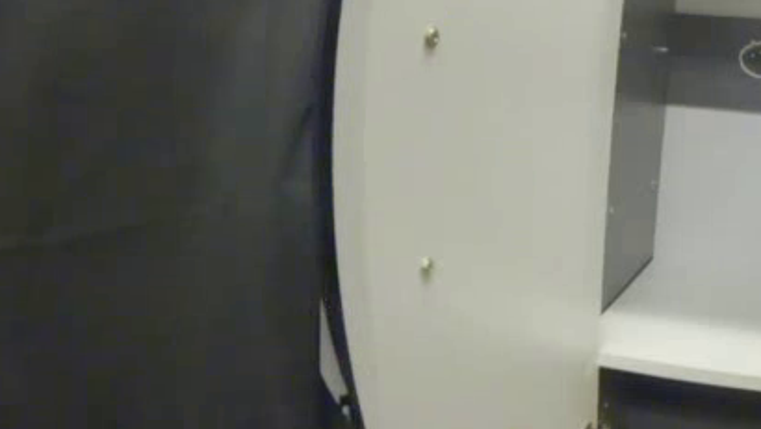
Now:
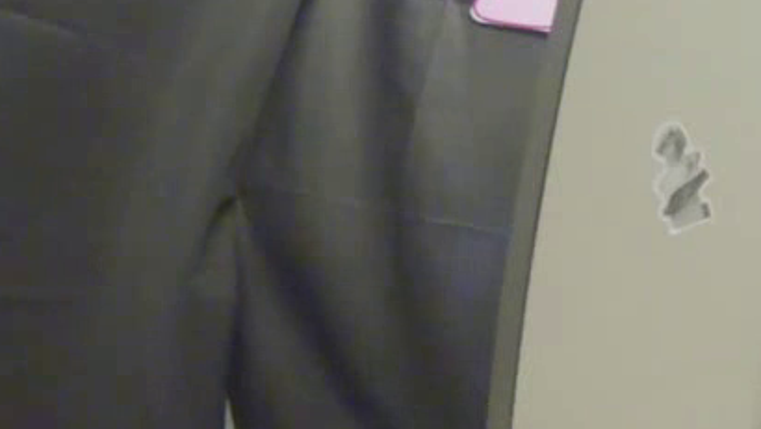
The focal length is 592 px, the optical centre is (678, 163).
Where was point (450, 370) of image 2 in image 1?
hidden
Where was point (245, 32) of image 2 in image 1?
out of view
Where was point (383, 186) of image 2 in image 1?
hidden
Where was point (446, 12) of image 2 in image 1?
out of view
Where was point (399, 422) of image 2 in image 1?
hidden
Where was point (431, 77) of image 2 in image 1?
out of view
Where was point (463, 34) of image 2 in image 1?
out of view
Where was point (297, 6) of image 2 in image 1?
out of view
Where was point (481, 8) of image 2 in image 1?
out of view
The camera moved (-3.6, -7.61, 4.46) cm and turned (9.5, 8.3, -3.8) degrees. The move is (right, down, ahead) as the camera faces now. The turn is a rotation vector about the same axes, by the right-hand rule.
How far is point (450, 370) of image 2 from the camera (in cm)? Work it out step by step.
Match in image 1: hidden, so can't triangulate
Estimated depth ≈ 79.5 cm
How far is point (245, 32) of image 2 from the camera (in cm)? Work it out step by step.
Match in image 1: out of view, so can't triangulate
Estimated depth ≈ 74.0 cm
